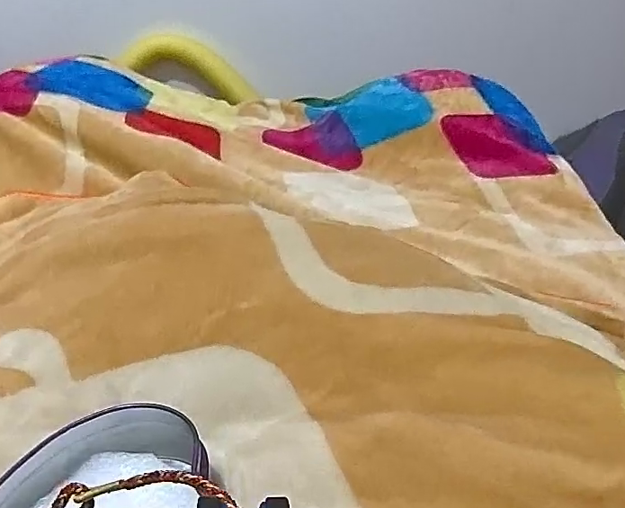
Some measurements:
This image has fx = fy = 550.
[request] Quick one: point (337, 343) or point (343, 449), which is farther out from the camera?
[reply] point (337, 343)
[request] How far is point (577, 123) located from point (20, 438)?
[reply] 1.535 m
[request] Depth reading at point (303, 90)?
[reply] 1.383 m
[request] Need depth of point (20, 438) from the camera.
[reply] 0.203 m
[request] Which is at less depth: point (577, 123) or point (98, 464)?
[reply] point (98, 464)
